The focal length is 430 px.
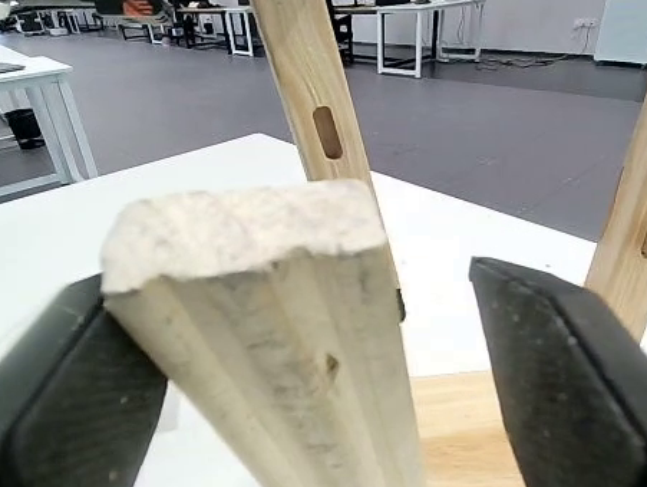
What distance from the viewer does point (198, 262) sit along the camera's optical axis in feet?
0.214

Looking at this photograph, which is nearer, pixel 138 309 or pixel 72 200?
pixel 138 309

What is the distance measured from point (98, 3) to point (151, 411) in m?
0.185

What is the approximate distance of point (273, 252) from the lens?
67 mm

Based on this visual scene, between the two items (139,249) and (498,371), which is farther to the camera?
(498,371)

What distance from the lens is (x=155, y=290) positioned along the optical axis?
6.4 centimetres

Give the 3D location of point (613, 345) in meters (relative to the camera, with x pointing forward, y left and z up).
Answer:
(0.060, -0.041, -0.014)

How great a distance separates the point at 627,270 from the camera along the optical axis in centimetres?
23.6

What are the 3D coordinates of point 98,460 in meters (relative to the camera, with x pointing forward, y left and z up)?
(0.063, 0.031, -0.030)

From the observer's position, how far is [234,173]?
0.712m

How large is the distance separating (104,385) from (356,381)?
42mm

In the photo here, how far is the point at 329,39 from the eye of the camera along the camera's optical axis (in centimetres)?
21.2

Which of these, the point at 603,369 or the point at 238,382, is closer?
the point at 603,369

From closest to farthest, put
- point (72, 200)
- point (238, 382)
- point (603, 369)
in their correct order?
point (603, 369) → point (238, 382) → point (72, 200)

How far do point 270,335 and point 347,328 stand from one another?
0.044 ft

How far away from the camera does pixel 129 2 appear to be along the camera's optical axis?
7.42 inches

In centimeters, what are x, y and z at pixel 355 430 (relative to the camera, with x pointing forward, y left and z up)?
(9.1, -0.7, -3.9)

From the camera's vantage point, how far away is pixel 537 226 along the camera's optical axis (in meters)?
0.506

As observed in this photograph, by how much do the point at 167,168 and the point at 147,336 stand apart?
73.3 centimetres

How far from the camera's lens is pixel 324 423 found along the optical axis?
8.7 cm

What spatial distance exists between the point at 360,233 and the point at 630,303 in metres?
0.247

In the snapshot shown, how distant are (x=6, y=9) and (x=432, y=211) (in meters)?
0.457

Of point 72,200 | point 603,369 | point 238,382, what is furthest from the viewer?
point 72,200
